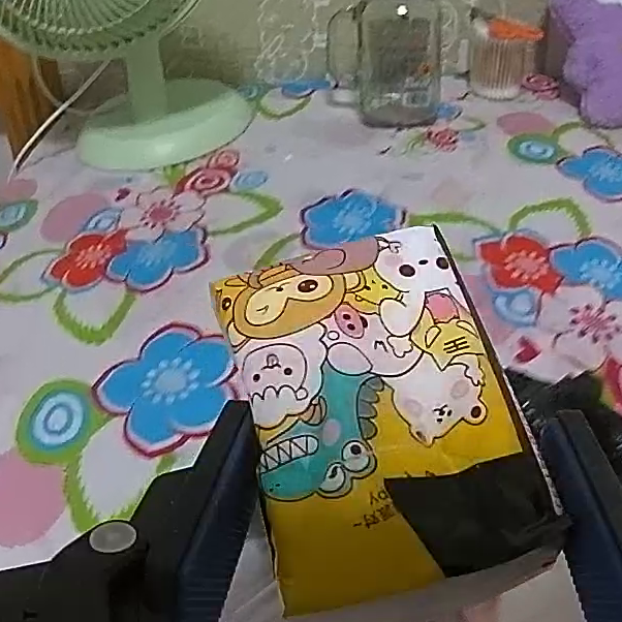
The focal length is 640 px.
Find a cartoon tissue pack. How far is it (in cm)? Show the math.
Location: (383, 410)
Endpoints: (258, 467), (514, 395)
Size in pixels = sqrt((514 - 258)**2 + (467 - 395)**2) = 266 px
Real size ~ 4.5 cm
Distance from the camera = focal length * real size / size in pixels = 640 * 4.5 / 266 = 10.8 cm
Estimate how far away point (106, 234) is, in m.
0.44
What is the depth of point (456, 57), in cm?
67.9
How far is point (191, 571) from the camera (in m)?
0.07
